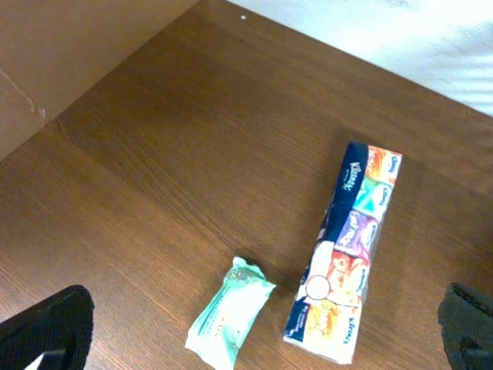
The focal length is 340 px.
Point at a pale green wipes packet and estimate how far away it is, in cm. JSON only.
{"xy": [220, 328], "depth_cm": 37.2}
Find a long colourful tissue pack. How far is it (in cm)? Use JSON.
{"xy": [323, 325], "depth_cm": 34.9}
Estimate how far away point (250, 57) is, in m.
0.62
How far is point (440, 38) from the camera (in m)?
0.50
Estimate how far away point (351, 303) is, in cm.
35.7
